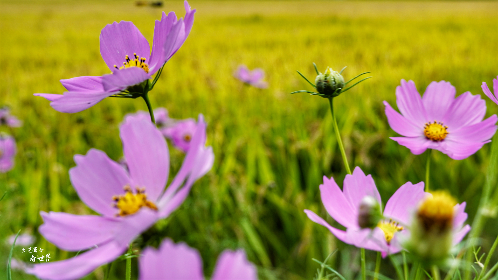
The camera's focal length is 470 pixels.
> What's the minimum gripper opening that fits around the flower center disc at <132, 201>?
About 1.4 centimetres across.
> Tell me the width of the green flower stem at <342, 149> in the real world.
0.2 centimetres
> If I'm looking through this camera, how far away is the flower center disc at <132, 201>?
Maybe 17.5 centimetres.
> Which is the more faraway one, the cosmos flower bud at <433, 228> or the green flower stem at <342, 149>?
The green flower stem lies farther out.
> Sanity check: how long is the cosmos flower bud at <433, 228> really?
Around 2.1 centimetres, longest side.
